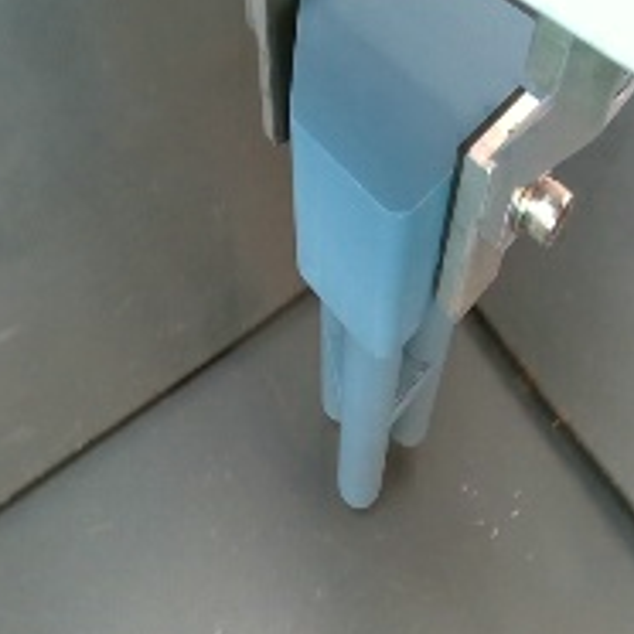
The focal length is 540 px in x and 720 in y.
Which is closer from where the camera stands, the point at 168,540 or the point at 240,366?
the point at 168,540

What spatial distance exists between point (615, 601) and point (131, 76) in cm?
27.9

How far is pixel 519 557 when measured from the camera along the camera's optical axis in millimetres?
240

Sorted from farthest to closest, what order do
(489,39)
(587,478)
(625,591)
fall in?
1. (587,478)
2. (625,591)
3. (489,39)

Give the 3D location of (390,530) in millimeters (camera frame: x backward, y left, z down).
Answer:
(-246, -34, 73)

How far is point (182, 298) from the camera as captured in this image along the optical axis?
0.264 m

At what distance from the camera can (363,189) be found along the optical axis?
135mm

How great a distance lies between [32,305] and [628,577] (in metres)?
0.281

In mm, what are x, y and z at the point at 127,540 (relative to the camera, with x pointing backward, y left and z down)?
(-244, 85, 75)

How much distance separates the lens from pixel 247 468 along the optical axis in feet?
0.847

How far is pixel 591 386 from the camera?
24.8 cm

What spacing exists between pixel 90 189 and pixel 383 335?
0.153 m

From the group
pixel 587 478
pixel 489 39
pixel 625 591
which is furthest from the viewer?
pixel 587 478

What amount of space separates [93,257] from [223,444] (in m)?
0.089

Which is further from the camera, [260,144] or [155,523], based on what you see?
[260,144]

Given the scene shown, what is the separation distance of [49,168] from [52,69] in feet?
0.104

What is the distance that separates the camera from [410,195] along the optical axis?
13.2 cm

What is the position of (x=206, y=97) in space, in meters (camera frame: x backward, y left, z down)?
(-0.257, 0.053, -0.080)

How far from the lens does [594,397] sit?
0.810ft

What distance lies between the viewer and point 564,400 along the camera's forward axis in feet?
0.836

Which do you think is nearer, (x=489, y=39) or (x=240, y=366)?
(x=489, y=39)

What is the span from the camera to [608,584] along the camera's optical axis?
23.4 cm

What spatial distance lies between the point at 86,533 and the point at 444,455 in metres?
0.169
